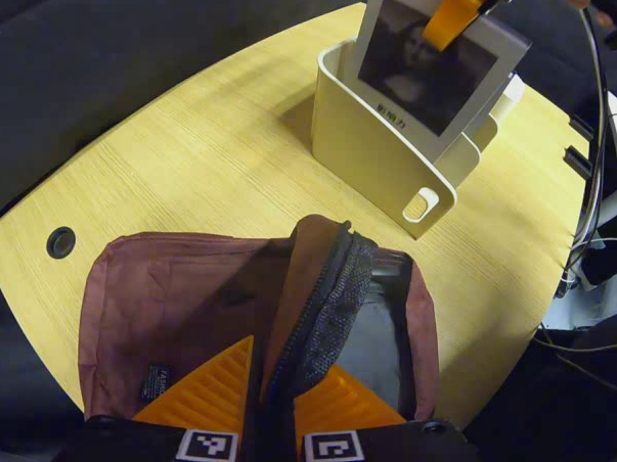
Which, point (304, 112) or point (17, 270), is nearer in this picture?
point (17, 270)

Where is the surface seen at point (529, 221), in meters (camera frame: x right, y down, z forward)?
(0.410, -0.014, 0.505)

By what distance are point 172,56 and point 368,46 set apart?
0.307 m

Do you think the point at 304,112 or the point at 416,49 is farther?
the point at 304,112

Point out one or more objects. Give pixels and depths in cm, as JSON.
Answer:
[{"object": "wooden table", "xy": [212, 157], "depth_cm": 45.3}, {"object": "maroon schoolbag", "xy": [166, 306], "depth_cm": 29.4}, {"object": "portrait cover", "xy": [432, 71], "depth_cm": 27.7}, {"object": "white bookshelf", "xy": [370, 147], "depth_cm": 36.8}]

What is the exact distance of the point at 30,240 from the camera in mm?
351

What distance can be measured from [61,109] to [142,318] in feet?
1.070

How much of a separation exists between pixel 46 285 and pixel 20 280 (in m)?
0.052

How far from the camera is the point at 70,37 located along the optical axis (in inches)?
9.00

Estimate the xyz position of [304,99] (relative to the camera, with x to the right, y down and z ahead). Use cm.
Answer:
(-0.1, -25.8, 52.8)

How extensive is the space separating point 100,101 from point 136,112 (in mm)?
103

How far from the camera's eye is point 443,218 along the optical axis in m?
0.475

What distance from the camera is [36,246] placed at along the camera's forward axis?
0.350 metres

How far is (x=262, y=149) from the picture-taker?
1.549 feet

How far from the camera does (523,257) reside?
0.473m

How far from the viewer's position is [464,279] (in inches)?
17.32

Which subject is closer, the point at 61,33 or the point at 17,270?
the point at 61,33

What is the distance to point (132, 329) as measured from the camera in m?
0.275
